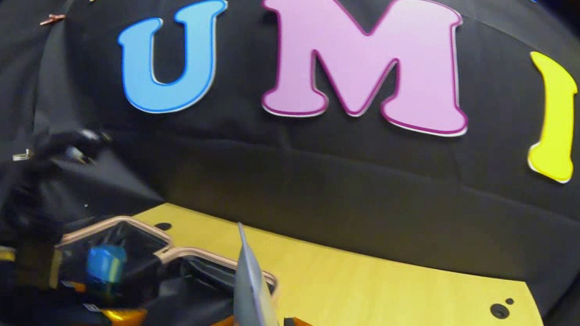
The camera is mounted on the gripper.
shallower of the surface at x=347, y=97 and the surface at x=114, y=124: surface at x=347, y=97
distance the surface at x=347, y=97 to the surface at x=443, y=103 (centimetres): 16.9
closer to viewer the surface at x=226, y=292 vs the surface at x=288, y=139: surface at x=226, y=292
